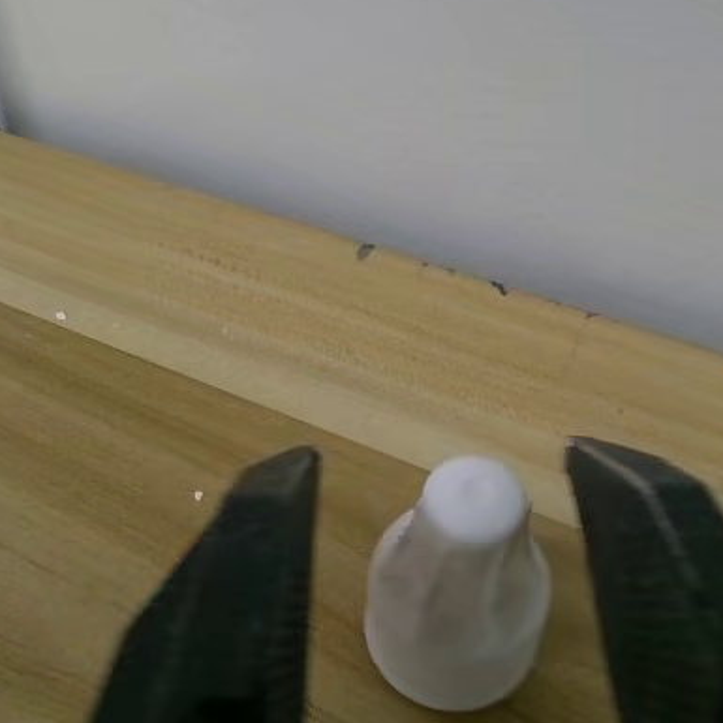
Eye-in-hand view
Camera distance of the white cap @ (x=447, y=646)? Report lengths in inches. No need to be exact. 4 inches
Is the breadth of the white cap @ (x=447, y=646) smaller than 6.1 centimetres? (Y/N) Y
